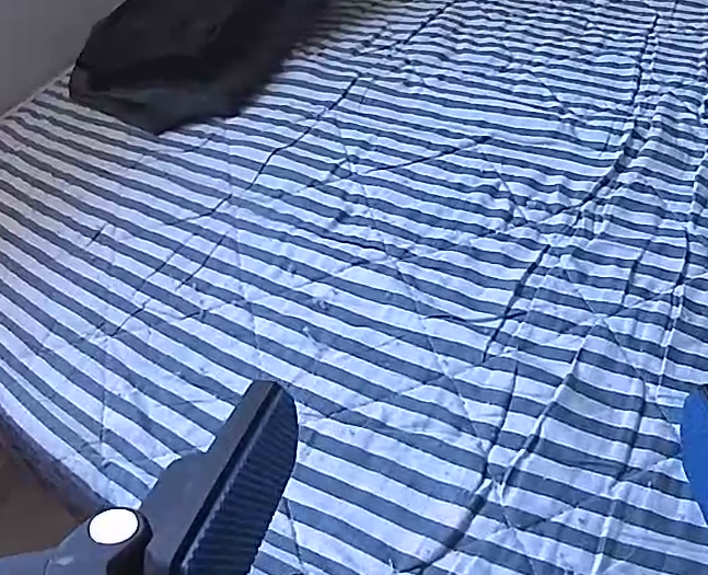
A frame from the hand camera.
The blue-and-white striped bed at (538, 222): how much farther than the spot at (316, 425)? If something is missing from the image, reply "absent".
0.086 meters behind.
